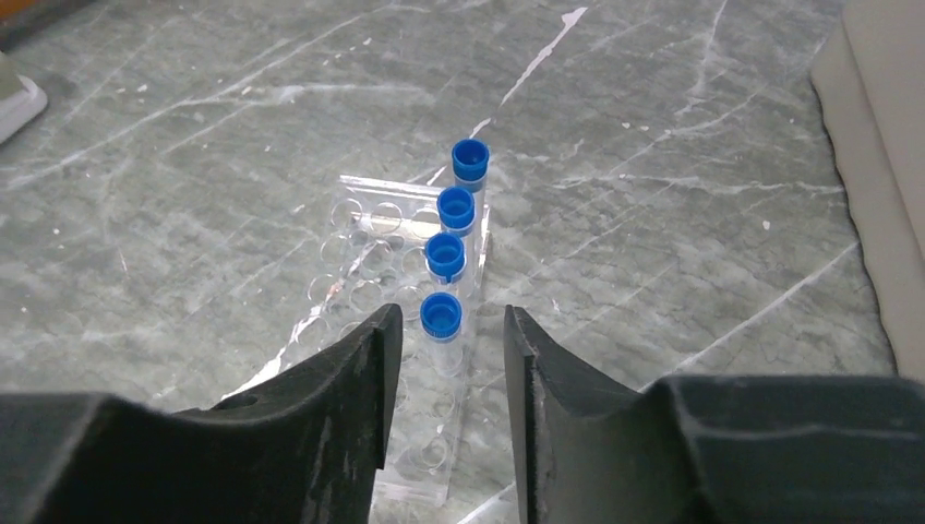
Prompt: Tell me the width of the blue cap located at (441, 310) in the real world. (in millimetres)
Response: Approx. 13 millimetres.

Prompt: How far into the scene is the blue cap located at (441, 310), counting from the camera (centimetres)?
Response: Approx. 14.8 centimetres.

